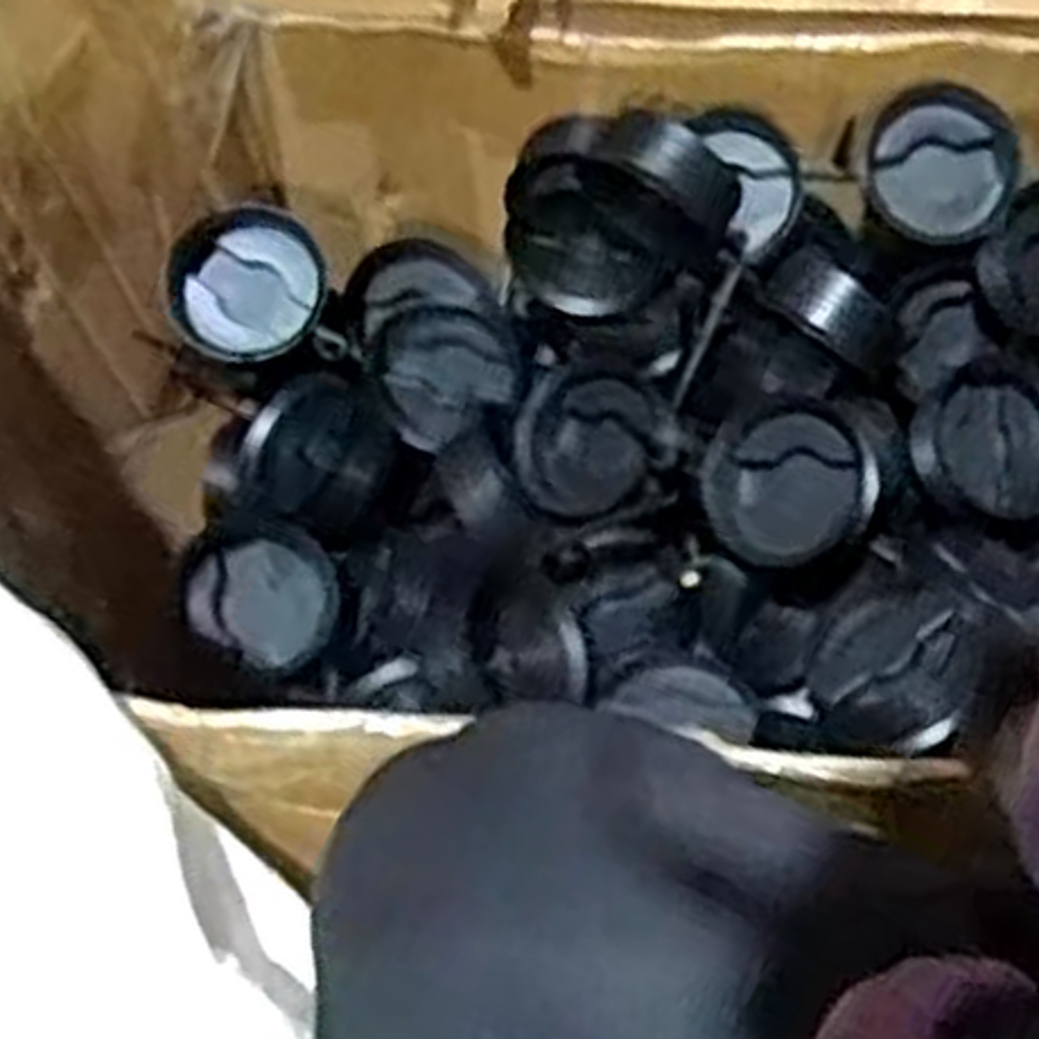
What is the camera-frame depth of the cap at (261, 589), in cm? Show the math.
Edge pixels: (180, 599), (342, 599)
Physical size across the line of sight ~ 7.5 cm
Size in pixels = 342 - 180 = 162 px
Focal length ~ 1670 px
Depth = focal length * physical size / size in pixels = 1670 * 7.5 / 162 = 77.3 cm
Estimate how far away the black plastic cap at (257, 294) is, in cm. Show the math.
Edge pixels: (166, 284), (327, 284)
Physical size across the line of sight ~ 7.8 cm
Size in pixels = 327 - 166 = 161 px
Depth = focal length * physical size / size in pixels = 1670 * 7.8 / 161 = 80.9 cm
